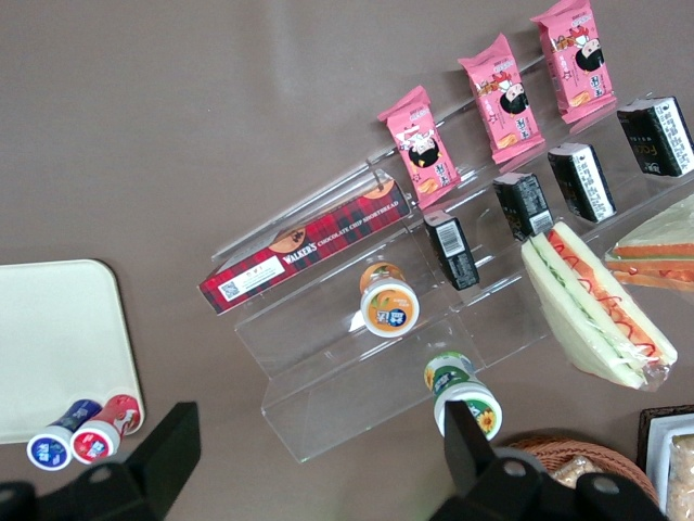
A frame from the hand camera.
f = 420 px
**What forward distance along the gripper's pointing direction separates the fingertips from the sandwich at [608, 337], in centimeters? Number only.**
18.1

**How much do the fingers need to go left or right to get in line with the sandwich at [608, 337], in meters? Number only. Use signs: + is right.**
+0.218

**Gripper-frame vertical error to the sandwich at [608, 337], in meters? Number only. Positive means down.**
+0.032

